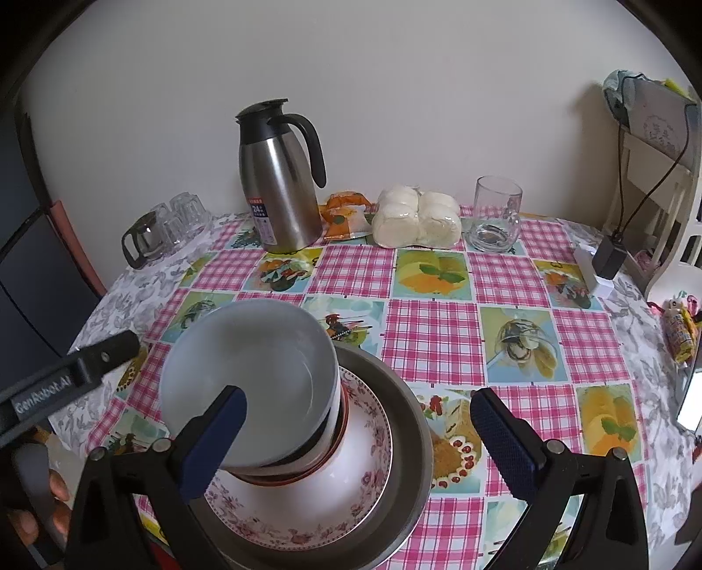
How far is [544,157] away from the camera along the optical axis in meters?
0.427

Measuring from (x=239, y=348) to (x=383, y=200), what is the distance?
14.65 inches

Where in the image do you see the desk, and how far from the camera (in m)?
(439, 342), 0.320 m

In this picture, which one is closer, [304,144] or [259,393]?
[259,393]

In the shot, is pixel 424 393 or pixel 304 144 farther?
pixel 304 144

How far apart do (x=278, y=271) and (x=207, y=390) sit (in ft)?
1.057

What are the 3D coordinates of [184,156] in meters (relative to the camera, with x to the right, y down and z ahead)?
(-0.480, -0.426, 0.551)

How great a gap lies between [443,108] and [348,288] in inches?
16.71

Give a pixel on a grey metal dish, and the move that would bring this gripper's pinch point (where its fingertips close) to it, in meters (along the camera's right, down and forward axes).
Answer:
(413, 421), offset (0.045, 0.054, 0.070)

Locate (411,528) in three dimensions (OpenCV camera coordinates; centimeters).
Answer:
(3.9, 15.5, 14.0)

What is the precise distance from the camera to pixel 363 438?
21.6 cm

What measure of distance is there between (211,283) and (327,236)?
23.7cm

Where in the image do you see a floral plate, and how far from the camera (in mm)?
(373,461), 197 mm

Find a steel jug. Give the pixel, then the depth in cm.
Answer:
(277, 189), 40.5 cm

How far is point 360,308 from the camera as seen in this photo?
372 millimetres

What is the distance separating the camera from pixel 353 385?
0.237m

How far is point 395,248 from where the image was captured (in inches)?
17.87

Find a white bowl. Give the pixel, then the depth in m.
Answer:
(250, 377), 0.171 m

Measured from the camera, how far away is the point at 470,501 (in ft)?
0.625

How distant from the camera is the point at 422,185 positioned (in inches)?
21.67

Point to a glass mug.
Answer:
(496, 215)

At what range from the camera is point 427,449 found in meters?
0.181

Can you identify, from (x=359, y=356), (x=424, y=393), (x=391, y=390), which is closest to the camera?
(x=391, y=390)
